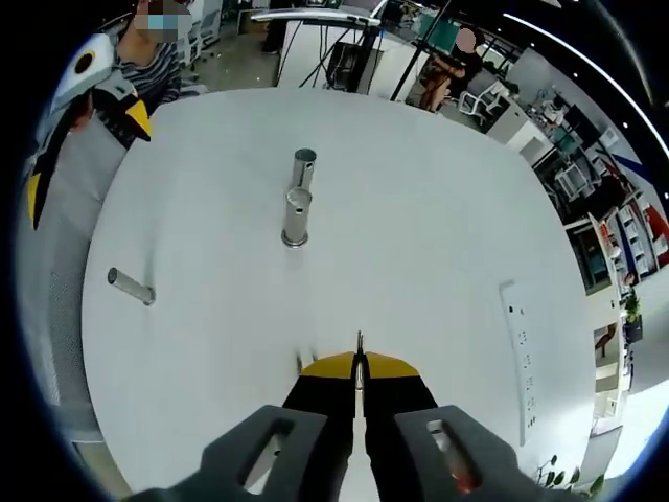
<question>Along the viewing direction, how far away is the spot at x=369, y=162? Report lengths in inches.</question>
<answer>11.4</answer>
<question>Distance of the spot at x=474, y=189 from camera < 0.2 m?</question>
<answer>no</answer>
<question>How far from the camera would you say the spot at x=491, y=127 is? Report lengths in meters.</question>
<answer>2.336</answer>
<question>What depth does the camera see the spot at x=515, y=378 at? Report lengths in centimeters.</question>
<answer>21.9</answer>
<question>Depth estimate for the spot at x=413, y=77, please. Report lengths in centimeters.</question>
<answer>141.2</answer>
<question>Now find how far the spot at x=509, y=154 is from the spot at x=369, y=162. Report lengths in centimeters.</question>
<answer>60.9</answer>
